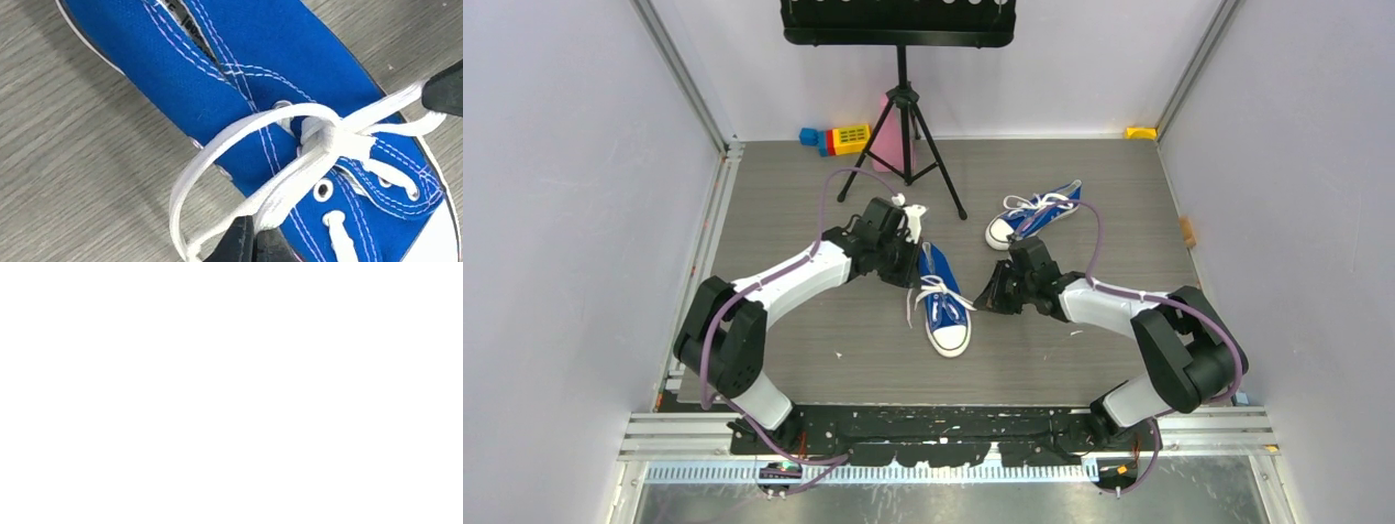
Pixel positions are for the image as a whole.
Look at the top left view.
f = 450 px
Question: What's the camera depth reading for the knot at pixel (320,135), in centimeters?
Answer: 17

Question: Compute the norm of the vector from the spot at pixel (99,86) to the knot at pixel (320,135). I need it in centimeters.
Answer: 10

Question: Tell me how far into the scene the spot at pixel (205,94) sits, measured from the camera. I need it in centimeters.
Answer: 15

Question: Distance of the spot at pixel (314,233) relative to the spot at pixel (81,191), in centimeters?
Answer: 10

